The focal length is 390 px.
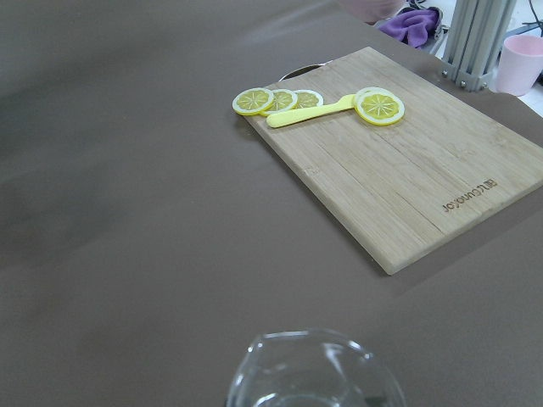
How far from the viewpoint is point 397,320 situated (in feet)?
1.084

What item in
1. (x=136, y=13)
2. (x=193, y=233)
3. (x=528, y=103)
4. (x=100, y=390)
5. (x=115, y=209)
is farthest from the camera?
(x=136, y=13)

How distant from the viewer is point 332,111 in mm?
498

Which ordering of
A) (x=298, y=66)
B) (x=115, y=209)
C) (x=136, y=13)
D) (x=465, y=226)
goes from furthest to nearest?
(x=136, y=13)
(x=298, y=66)
(x=115, y=209)
(x=465, y=226)

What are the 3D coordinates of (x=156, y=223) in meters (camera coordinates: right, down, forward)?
(-0.126, 0.023, 0.427)

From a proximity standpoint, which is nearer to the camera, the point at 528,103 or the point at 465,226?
the point at 465,226

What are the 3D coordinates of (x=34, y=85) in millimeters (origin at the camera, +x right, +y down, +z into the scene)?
(-401, -197, 658)

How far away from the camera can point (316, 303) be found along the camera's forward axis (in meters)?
0.347

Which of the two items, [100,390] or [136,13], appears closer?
[100,390]

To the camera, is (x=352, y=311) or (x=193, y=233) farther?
(x=193, y=233)

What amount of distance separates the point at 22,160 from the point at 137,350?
0.342 meters

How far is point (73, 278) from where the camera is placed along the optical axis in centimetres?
38.7

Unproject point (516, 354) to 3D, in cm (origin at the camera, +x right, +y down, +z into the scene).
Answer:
(18.9, 11.9, 30.4)

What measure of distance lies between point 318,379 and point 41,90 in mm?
631

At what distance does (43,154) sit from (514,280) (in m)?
0.567

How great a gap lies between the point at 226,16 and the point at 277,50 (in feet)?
0.621

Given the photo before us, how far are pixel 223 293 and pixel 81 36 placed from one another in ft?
2.210

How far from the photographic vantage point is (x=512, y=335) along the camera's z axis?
314mm

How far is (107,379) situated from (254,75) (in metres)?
0.467

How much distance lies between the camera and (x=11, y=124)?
1.915 feet

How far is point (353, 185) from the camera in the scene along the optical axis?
41.7 cm

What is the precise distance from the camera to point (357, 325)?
33.1 cm

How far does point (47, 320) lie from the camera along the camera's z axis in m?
0.358
